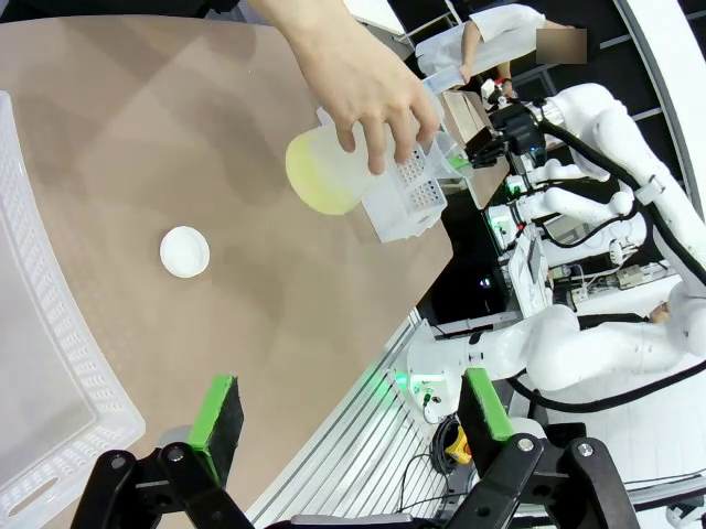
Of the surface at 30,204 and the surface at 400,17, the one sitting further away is the surface at 400,17.
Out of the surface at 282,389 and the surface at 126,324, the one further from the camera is the surface at 282,389.
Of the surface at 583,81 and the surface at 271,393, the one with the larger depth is the surface at 583,81.
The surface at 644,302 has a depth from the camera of 3.892 m.
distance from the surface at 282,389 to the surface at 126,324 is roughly 0.201 m
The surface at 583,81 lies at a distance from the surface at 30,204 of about 5.117 m.
